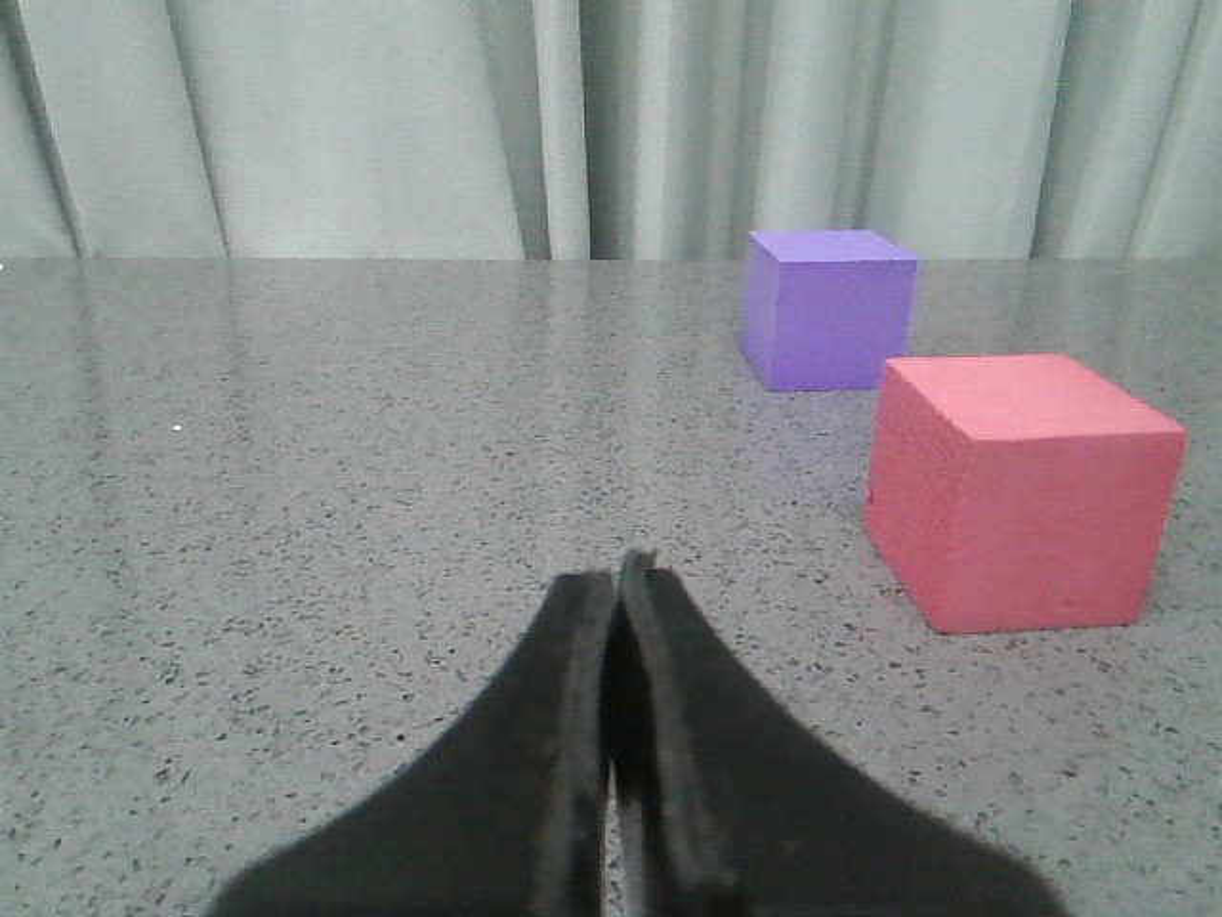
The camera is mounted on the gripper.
1. To get to the pinkish-red cube near 1020,488, does the purple cube near 829,295 need to travel up or down in the frame?
down
2. The pinkish-red cube near 1020,488 is where the purple cube near 829,295 has to end up. Which way does it move, left or right?
right
3. Is the purple cube near 829,295 too wide to fit in the gripper, which opens to 100 millimetres?
no
4. The pinkish-red cube near 1020,488 doesn't move, so does the purple cube near 829,295 have to travel farther from the camera or closer to the camera to get to it?
closer
